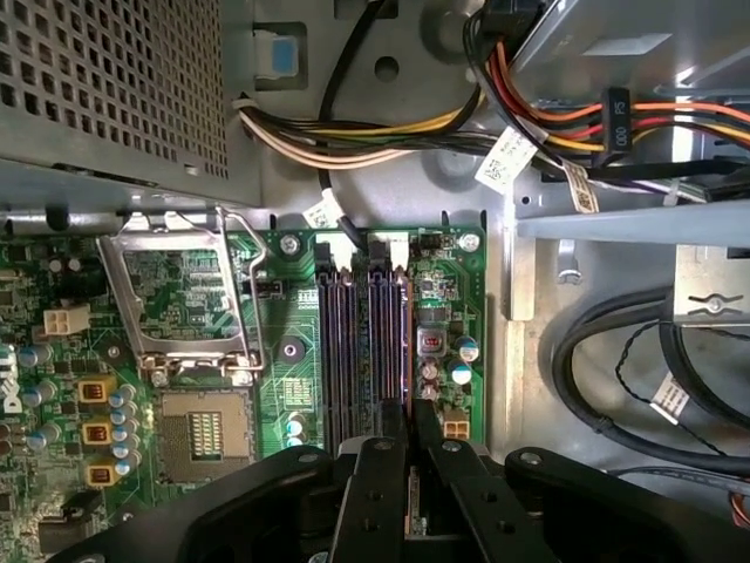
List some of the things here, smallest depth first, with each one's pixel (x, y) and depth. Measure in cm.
perforated metal drive cage: [134, 92]; 9.6 cm
black cable: [703, 167]; 17.1 cm
black cable: [675, 353]; 17.4 cm
black cable: [367, 19]; 18.3 cm
silver capacitor: [32, 355]; 18.4 cm
black cable: [708, 479]; 18.5 cm
silver capacitor: [118, 416]; 18.7 cm
metal CPU socket bracket: [233, 357]; 18.7 cm
silver capacitor: [121, 432]; 18.8 cm
silver capacitor: [40, 394]; 18.8 cm
silver capacitor: [42, 438]; 18.8 cm
green motherboard: [90, 441]; 18.9 cm
silver capacitor: [122, 449]; 18.9 cm
silver capacitor: [124, 394]; 19.0 cm
silver capacitor: [123, 467]; 19.1 cm
black cable: [595, 320]; 19.4 cm

